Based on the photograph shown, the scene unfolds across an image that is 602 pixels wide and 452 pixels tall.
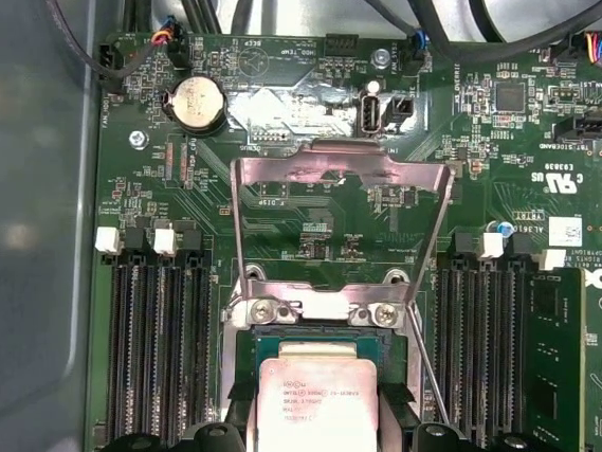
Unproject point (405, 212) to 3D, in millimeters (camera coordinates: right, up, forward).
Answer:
(41, 5, 166)

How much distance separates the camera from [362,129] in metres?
0.156

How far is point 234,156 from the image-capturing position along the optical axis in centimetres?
16.6

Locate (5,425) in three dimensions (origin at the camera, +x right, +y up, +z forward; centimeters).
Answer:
(-8.6, -5.8, 11.8)

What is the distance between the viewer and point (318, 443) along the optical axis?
0.470 feet

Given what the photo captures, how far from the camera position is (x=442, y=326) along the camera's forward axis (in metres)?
0.161

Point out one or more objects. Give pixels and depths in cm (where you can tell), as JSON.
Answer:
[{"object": "thin retention lever", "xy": [430, 376], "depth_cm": 16.0}, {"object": "cpu", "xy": [318, 417], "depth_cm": 14.4}, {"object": "green motherboard", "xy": [464, 127], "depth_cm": 16.8}, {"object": "socket", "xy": [316, 312], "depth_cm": 15.7}, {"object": "metal load plate", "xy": [343, 172]}]

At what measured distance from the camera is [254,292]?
0.160 meters

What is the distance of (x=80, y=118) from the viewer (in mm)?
158

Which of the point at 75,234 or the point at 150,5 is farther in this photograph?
the point at 150,5

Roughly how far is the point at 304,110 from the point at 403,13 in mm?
66

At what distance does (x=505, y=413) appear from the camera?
15.8 cm

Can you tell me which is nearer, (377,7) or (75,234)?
(377,7)

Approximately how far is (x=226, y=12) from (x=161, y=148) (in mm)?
71

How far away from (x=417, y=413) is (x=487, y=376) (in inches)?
2.05

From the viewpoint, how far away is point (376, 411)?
0.476 feet

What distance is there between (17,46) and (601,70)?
0.691 feet
